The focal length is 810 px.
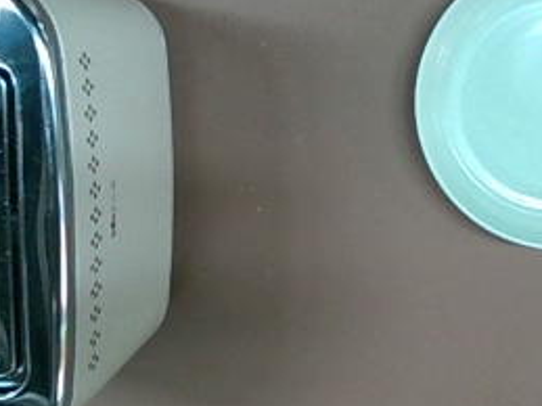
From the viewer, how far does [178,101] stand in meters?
0.576

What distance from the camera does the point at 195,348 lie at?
1.996 ft

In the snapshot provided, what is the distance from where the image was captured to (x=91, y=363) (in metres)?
0.456

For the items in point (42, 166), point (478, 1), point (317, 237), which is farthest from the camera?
point (317, 237)

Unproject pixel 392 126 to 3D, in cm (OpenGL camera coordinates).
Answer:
(8.4, 5.3, -55.3)

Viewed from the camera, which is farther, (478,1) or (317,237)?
(317,237)

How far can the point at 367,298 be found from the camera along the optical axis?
0.579 m

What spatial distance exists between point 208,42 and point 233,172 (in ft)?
0.297

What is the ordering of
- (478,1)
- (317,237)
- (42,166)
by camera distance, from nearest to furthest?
(42,166) → (478,1) → (317,237)

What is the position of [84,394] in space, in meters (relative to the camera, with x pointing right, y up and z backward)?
(-0.093, -0.098, -0.454)

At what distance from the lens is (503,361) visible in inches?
22.44

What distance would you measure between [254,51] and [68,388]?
24.7 cm

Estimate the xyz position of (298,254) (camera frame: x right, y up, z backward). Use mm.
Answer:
(21, -35, -582)

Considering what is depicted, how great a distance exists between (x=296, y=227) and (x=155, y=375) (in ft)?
0.490

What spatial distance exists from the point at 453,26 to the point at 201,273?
0.246 metres

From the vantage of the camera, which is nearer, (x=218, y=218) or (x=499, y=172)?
(x=499, y=172)

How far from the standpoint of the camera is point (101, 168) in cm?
44.5

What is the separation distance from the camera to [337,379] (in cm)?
59.4

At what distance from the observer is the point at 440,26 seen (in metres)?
0.512

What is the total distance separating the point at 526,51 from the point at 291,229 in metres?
0.204

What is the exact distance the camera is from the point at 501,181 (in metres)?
0.539

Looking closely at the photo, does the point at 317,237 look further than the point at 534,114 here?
Yes

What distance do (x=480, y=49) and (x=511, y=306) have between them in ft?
0.602
